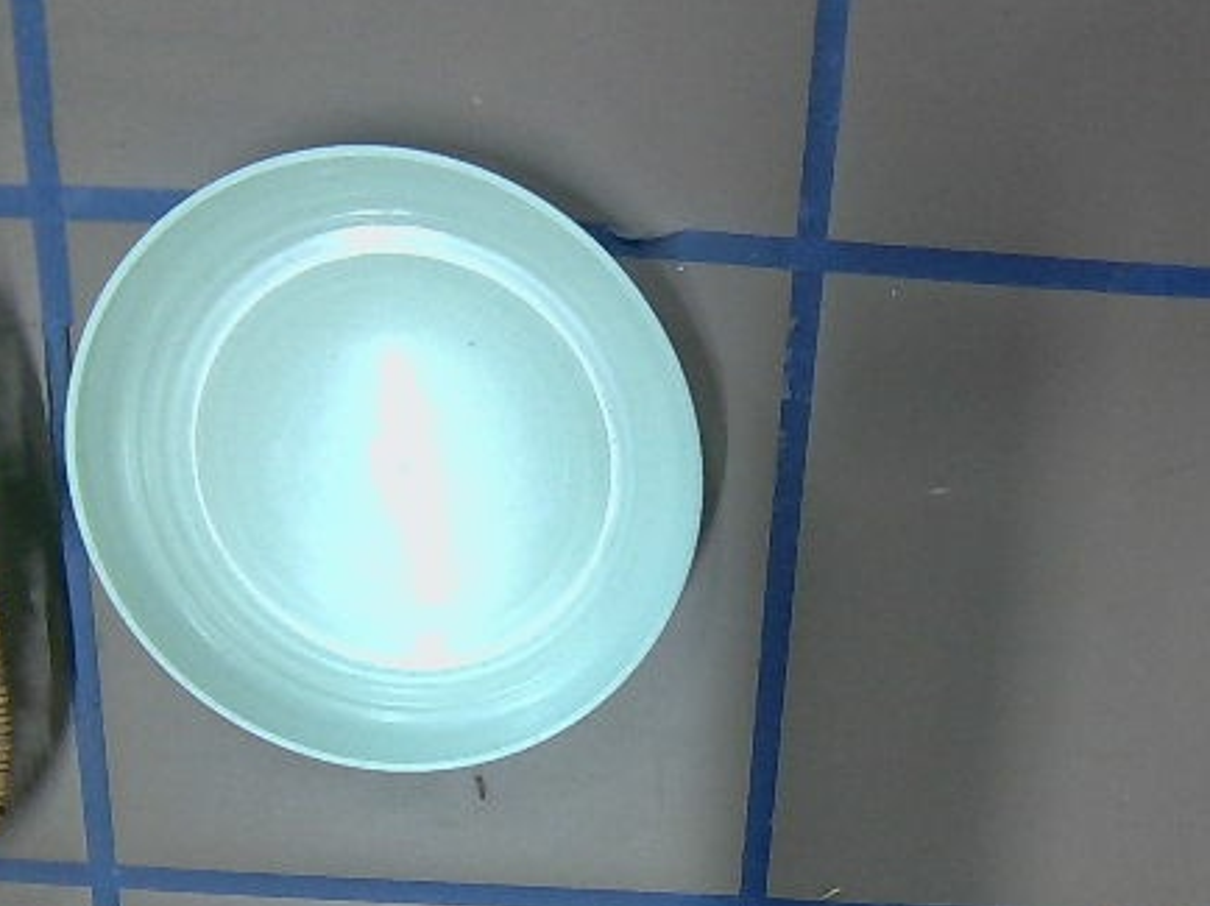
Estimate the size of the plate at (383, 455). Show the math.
Real span ≈ 19.4 cm
Edge pixels: (68, 458), (698, 458)
Span in pixels = 698 - 68 = 630 px
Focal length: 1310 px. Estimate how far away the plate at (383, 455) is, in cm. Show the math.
Distance from the camera = focal length · real span / span in pixels = 1310 · 19.4 / 630 = 40.3 cm
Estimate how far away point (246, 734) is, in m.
0.461
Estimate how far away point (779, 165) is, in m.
0.404
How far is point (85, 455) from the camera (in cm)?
40.2
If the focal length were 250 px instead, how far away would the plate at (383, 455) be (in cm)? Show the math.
Distance from the camera = focal length · real span / span in pixels = 250 · 19.4 / 630 = 7.7 cm
